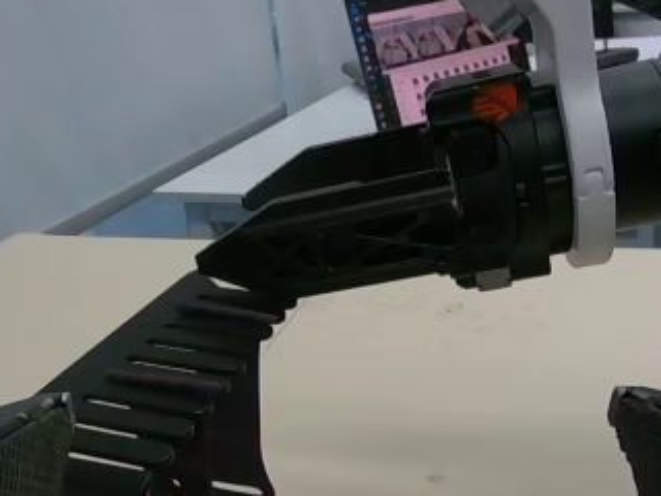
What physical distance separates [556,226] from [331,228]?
0.063 metres

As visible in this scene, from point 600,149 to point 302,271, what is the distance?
0.286 ft

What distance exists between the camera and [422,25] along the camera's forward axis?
111.0 cm

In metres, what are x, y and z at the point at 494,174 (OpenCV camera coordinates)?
(0.044, -0.019, 0.227)

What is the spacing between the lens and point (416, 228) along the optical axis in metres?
0.229

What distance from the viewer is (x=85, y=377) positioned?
201mm

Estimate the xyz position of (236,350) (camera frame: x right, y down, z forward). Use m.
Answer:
(-0.024, 0.027, 0.208)

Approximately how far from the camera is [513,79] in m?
0.236

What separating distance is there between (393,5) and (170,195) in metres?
0.388

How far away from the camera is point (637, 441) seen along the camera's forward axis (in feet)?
0.315

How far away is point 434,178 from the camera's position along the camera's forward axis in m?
0.229

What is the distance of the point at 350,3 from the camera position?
3.571 ft

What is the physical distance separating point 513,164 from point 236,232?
0.259 ft

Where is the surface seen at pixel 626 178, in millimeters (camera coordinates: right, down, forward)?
(84, -19, 238)

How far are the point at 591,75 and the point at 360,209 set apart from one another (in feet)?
0.232

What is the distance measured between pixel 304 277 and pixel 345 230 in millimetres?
19

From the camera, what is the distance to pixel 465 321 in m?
0.609

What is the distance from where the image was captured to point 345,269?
232 mm
